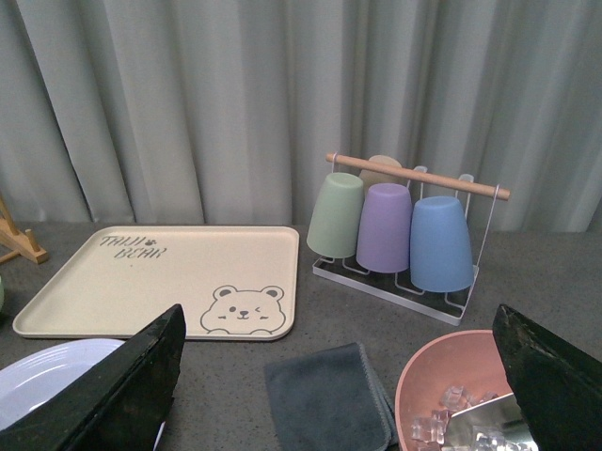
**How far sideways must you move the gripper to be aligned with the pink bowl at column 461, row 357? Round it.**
Right 6 in.

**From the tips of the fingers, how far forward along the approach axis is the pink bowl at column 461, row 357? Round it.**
About 7 in.

